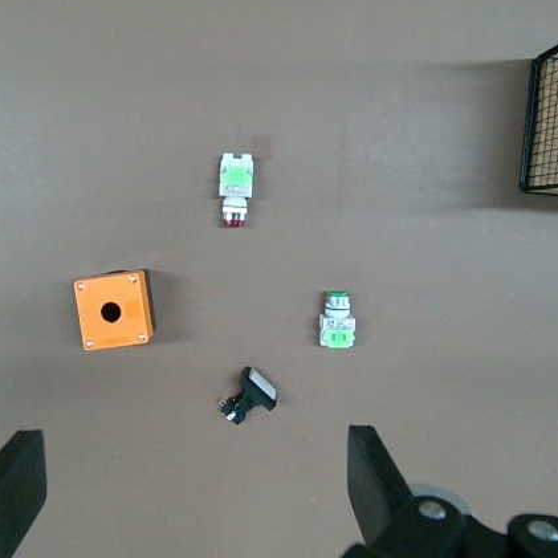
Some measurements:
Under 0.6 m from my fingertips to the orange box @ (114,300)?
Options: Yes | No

Yes

